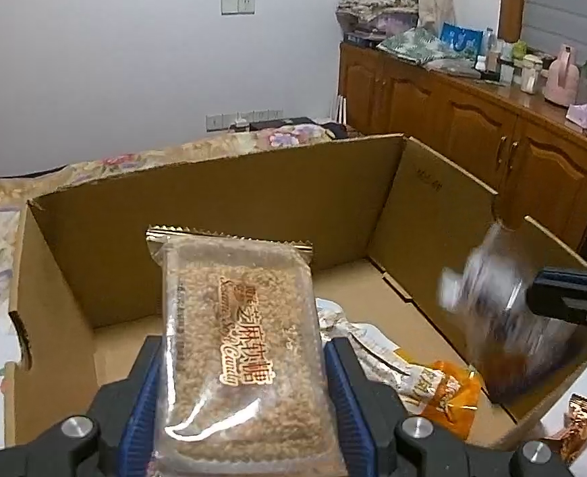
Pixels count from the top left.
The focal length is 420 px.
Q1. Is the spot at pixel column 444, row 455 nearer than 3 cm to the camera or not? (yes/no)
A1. No

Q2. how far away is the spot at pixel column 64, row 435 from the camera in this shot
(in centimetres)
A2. 6 cm

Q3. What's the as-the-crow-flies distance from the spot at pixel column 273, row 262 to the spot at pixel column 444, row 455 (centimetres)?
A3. 8 cm

